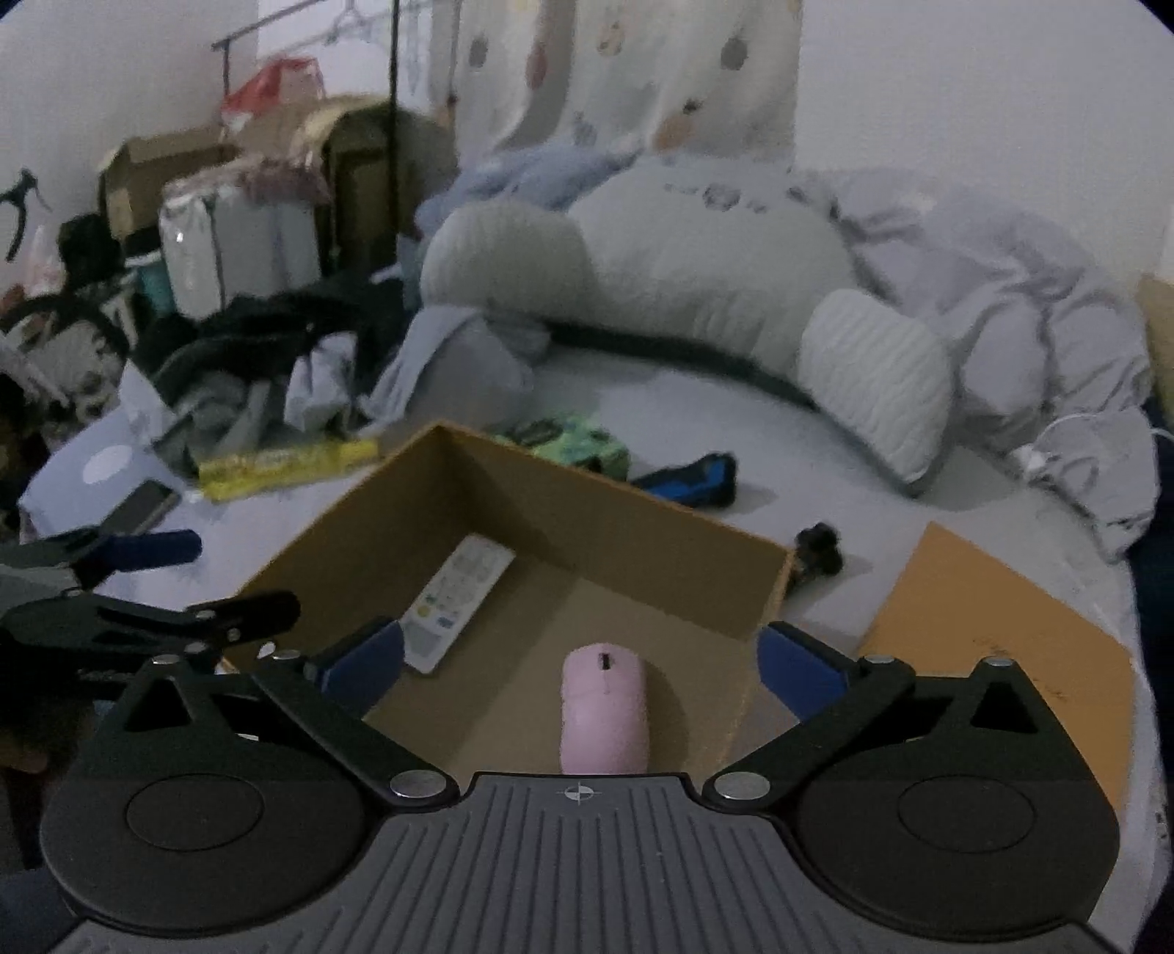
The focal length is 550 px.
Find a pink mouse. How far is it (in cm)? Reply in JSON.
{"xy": [604, 709], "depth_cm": 33.6}
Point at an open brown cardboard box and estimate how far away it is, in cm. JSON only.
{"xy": [631, 514], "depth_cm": 38.6}
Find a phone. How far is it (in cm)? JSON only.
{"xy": [142, 505], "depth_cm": 49.0}
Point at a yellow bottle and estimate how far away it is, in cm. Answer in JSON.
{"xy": [286, 464], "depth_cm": 53.0}
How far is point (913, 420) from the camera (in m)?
0.541
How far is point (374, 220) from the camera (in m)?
1.402
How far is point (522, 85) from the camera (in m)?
1.180
